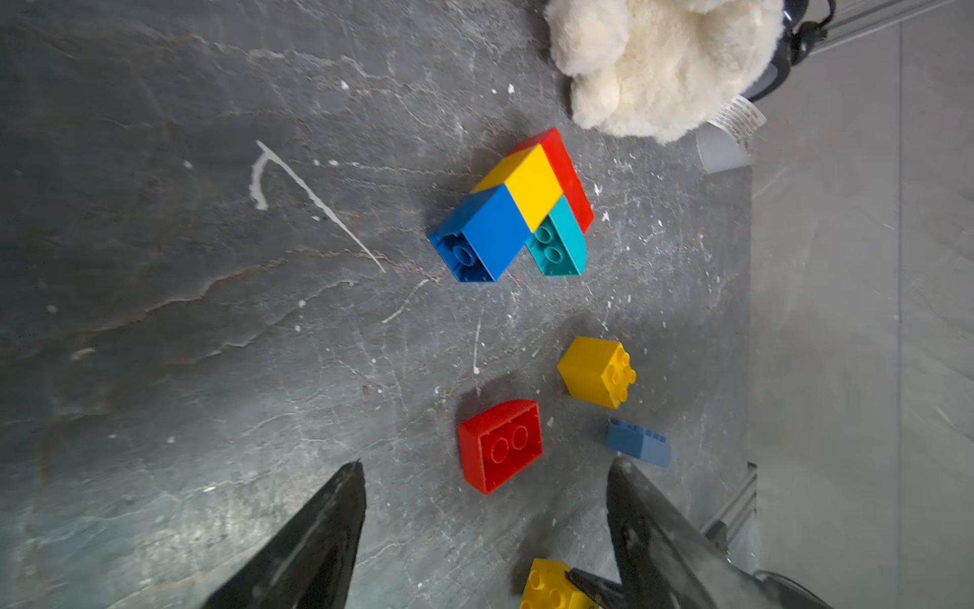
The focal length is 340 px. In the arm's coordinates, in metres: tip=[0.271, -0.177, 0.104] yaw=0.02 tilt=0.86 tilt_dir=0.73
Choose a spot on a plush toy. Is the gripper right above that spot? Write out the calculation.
Plush toy: pixel (658, 63)
Where the gripper would land: (361, 412)
Gap right in the image ≈ 0.176 m
Gap up in the image ≈ 0.204 m
Image right, in the arm's axes = (cos(yaw), sin(yaw)) = (cos(0.02), sin(0.02)) = (1.000, 0.020)
Image up, in the arm's axes = (-sin(yaw), cos(yaw)) = (-0.020, 1.000)
Move = gap right × image right + gap up × image up = 0.176 × (1.000, 0.020) + 0.204 × (-0.020, 1.000) = (0.172, 0.208) m
New position = tip + move = (0.271, -0.177) + (0.172, 0.208) = (0.443, 0.031) m
Distance to move = √(0.172² + 0.208²) = 0.270 m
Lined up (within 0.02 m)? 0.270 ≥ 0.02, so no
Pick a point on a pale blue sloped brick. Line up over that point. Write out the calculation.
Pale blue sloped brick: pixel (638, 443)
Where the gripper would land: (361, 412)
Gap right in the image ≈ 0.221 m
Gap up in the image ≈ -0.059 m
Image right, in the arm's axes = (cos(yaw), sin(yaw)) = (cos(0.02), sin(0.02)) = (1.000, 0.020)
Image up, in the arm's axes = (-sin(yaw), cos(yaw)) = (-0.020, 1.000)
Move = gap right × image right + gap up × image up = 0.221 × (1.000, 0.020) + (-0.059) × (-0.020, 1.000) = (0.222, -0.055) m
New position = tip + move = (0.271, -0.177) + (0.222, -0.055) = (0.493, -0.232) m
Distance to move = √(0.222² + (-0.055)²) = 0.229 m
Lined up before moving (within 0.02 m)? 0.229 ≥ 0.02, so no
